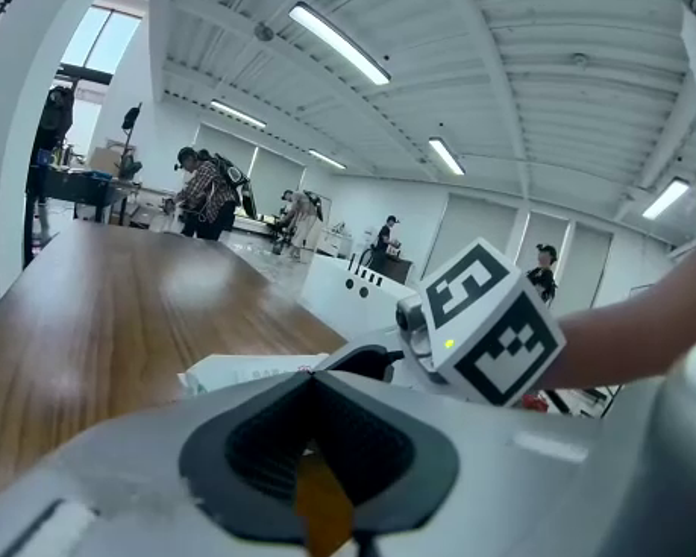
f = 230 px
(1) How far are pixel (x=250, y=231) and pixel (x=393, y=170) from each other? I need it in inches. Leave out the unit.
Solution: 144.6
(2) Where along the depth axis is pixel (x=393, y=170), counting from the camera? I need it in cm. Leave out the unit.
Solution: 497.9
